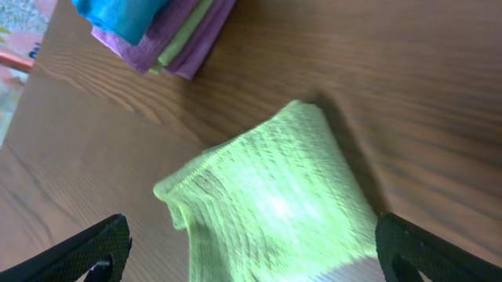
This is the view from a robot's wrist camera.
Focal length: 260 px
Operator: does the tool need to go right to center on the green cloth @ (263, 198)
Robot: Yes.
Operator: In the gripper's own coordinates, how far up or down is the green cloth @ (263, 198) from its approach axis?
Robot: 4.8 cm down.
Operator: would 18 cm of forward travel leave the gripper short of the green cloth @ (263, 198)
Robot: No.
